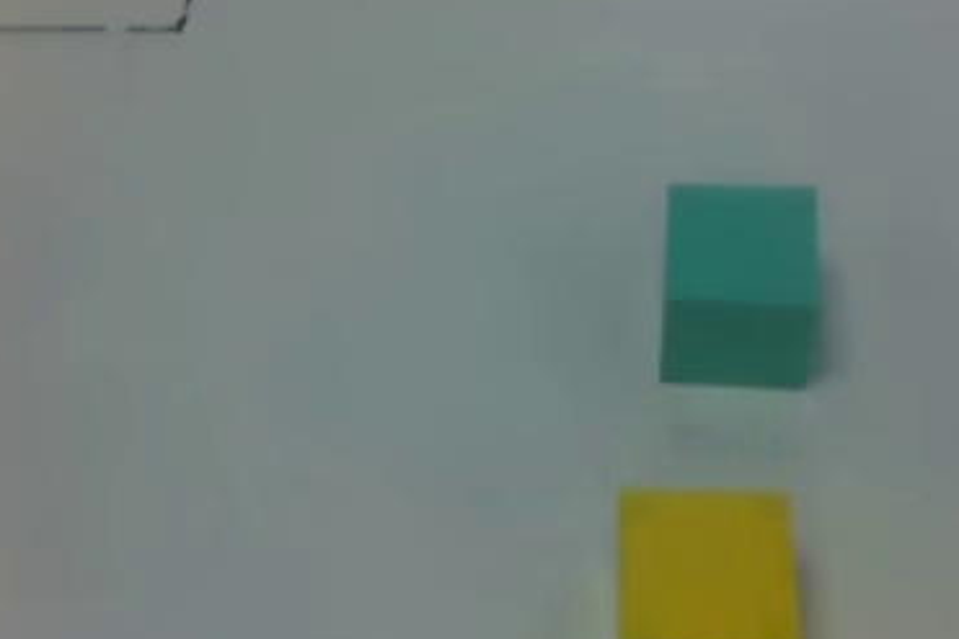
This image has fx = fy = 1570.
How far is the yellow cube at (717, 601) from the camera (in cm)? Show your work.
Physical size ≈ 4.1 cm
Endpoints: (619, 601), (800, 601)
Apparent size = 800 - 619 = 181 px
Distance = focal length * physical size / apparent size = 1570 * 4.1 / 181 = 35.6 cm
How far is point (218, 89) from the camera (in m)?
0.515
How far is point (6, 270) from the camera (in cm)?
47.0
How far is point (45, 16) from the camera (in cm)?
54.0
